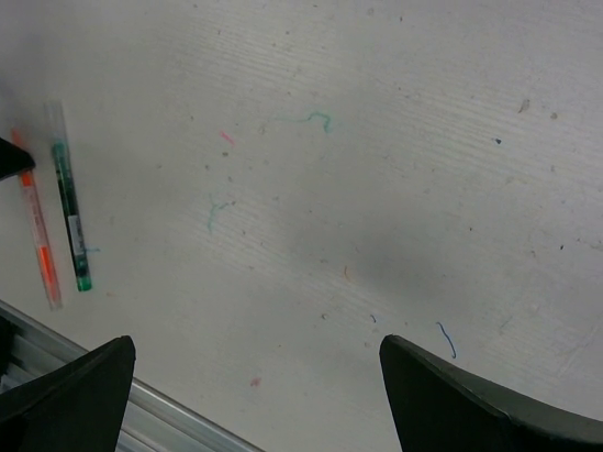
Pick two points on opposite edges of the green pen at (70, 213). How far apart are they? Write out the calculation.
Physical size ≈ 14.4 cm
Endpoints: (51, 101), (83, 291)
Size in pixels = √((83 - 51)² + (291 - 101)²) = 193 px
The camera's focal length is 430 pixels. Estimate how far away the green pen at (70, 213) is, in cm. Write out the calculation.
Depth = focal length · physical size / size in pixels = 430 · 14.4 / 193 = 32.1 cm
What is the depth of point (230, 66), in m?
0.269
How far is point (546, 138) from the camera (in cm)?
22.0
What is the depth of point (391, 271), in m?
0.260
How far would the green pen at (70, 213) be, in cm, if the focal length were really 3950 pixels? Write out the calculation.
Depth = focal length · physical size / size in pixels = 3950 · 14.4 / 193 = 294.7 cm
